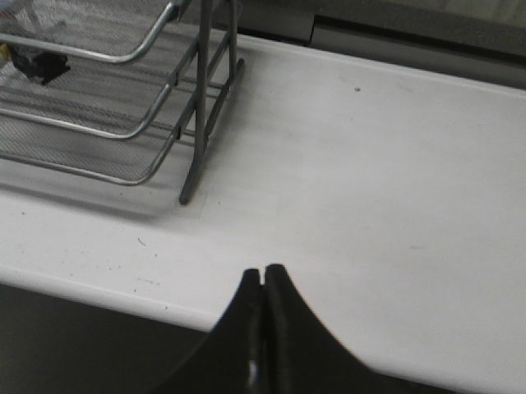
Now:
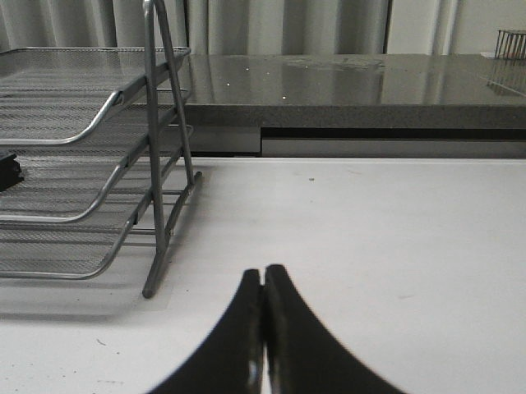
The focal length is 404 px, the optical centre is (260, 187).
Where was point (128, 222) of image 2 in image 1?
[172, 136]
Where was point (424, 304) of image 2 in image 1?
[432, 258]
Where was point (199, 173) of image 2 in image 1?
[241, 61]
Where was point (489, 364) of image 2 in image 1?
[472, 327]
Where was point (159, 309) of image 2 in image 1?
[193, 218]
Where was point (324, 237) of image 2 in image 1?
[355, 166]
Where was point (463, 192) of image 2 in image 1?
[510, 135]
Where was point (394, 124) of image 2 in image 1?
[464, 39]
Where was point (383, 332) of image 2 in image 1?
[388, 278]
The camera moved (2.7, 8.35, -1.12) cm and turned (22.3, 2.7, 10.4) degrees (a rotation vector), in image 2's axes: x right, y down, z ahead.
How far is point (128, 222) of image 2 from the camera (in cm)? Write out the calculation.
In image 1: (172, 136)
Lens distortion: small
Corrected for the turn = (172, 136) rotated by (-22.3, -2.7, -10.4) degrees = (155, 315)
Parallax in y = 315 − 222 = 93 px
Pixels from centre = 315 − 187 = 128 px
Depth = (focal length × move down − pixels from centre × move ahead) / parallax = (404 × 8.35 − 128 × (-1.12)) / 93 = (3373.4 − (-143.36)) / 93 = 3516.76 / 93 = 37.8 cm
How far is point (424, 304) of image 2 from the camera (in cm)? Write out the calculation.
In image 1: (432, 258)
Lens distortion: small
Corrected for the turn = (432, 258) rotated by (-22.3, -2.7, -10.4) degrees = (459, 400)
Parallax in y = 400 − 304 = 96 px
Pixels from centre = 400 − 187 = 213 px
Depth = (focal length × move down − pixels from centre × move ahead) / parallax = (404 × 8.35 − 213 × (-1.12)) / 96 = (3373.4 − (-238.56)) / 96 = 3611.96 / 96 = 37.6 cm
